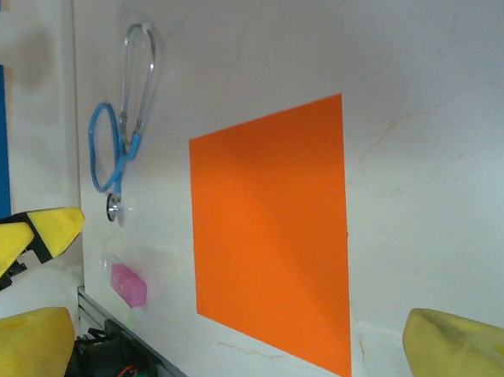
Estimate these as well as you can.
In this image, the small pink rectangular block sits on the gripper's left.
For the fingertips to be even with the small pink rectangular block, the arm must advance 31.8 cm.
